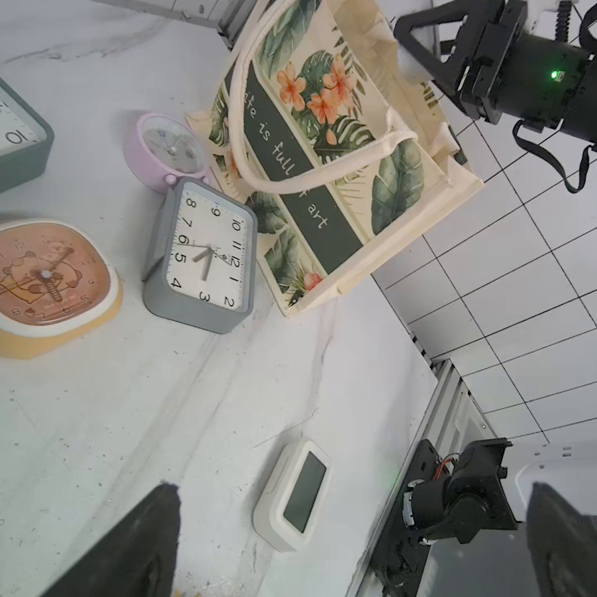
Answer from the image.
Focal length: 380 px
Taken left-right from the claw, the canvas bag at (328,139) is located 1.5 cm left.
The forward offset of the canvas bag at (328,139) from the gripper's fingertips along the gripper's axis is 35.0 cm.
